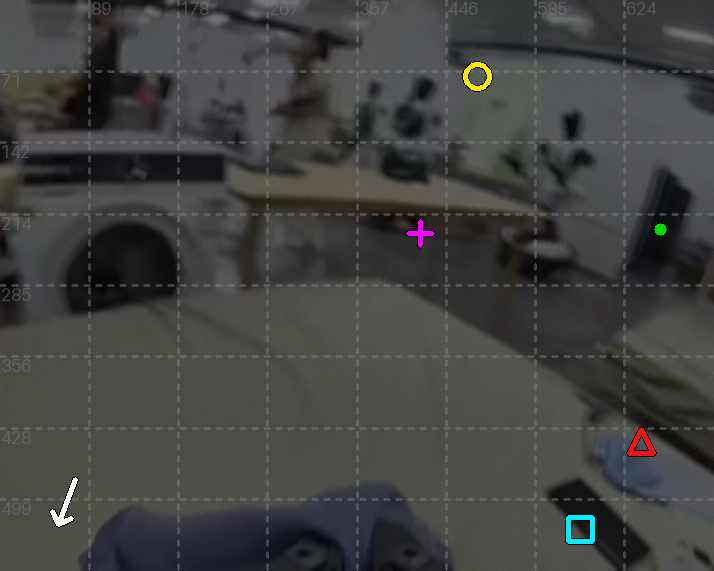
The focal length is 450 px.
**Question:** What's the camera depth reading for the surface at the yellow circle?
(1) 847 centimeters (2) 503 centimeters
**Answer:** (2)

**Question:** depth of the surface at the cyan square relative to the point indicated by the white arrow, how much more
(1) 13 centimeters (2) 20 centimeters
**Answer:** (1)

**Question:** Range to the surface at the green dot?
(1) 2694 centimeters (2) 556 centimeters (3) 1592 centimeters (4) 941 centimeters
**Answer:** (2)

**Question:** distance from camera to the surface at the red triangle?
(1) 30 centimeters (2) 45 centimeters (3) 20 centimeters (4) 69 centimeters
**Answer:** (4)

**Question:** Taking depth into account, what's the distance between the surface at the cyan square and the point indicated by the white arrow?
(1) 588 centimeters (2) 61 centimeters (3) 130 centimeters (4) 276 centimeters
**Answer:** (2)

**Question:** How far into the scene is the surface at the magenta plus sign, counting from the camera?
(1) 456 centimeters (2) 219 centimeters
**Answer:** (1)

